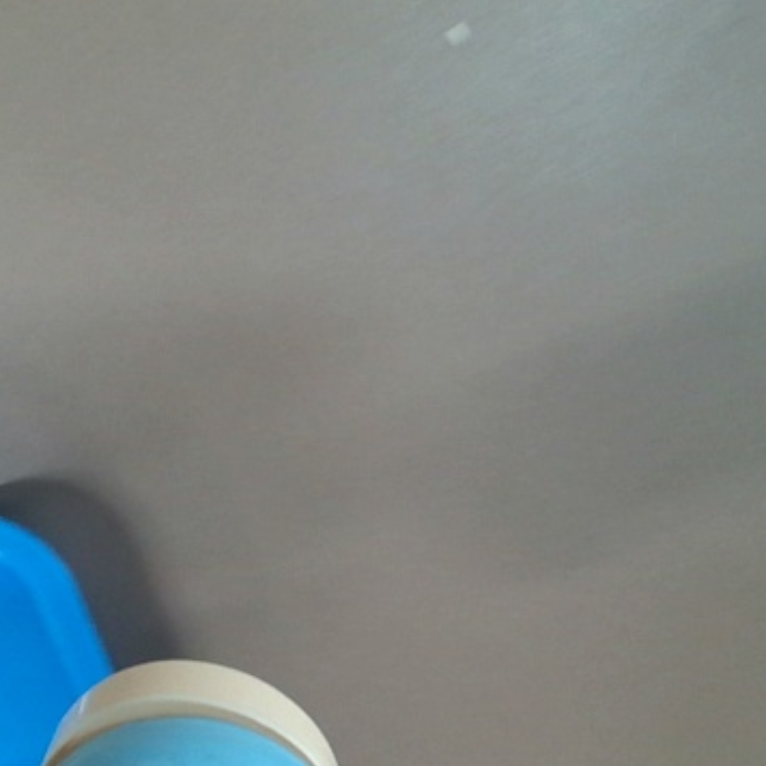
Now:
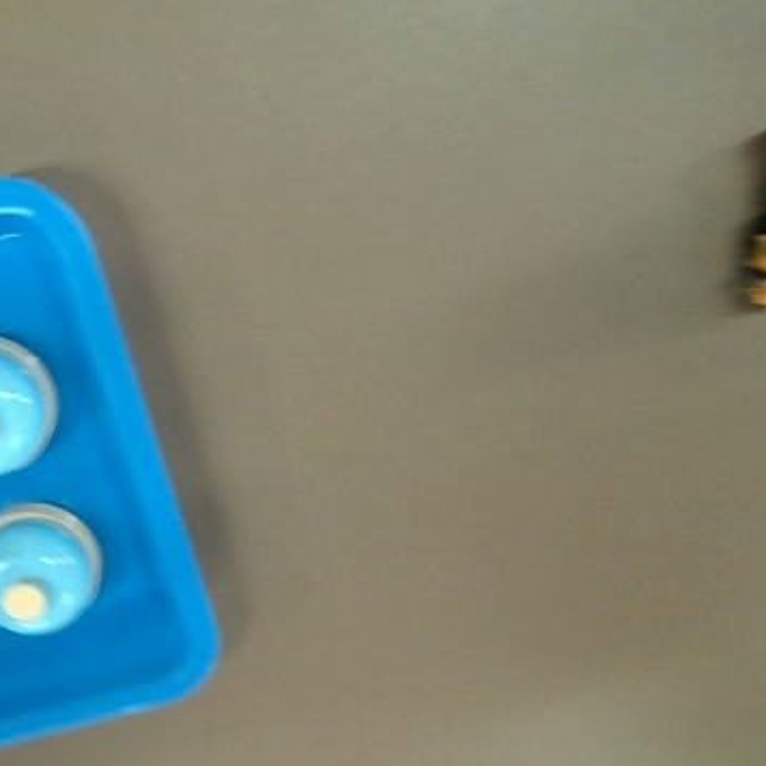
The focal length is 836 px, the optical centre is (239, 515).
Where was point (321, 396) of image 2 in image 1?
[373, 719]
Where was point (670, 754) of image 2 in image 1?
out of view
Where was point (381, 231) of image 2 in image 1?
[439, 533]
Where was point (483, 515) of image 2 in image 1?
out of view
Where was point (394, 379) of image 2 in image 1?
[464, 699]
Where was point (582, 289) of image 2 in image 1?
[705, 590]
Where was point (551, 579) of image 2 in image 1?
out of view
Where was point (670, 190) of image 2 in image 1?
out of view
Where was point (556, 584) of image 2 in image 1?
out of view
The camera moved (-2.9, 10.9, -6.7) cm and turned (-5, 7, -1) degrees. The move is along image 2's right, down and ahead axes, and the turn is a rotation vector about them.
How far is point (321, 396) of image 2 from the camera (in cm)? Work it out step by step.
Same point in image 1: (373, 719)
Lens distortion: small
With the camera's turn undone = (373, 719) rotated by (5, -7, 1) degrees = (265, 643)
Disparity in y = 643 - 396 = 247 px
Pixels from centre = 643 - 515 = 128 px
Depth = (focal length · move down - pixels from centre · move ahead) / disparity = (836 · 10.9 - 128 · (-6.7)) / 247 = (9112.4 - (-857.6)) / 247 = 9970 / 247 = 40.4 cm
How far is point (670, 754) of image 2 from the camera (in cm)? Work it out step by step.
Same point in image 1: out of view, so can't triangulate
Estimated depth ≈ 50.4 cm
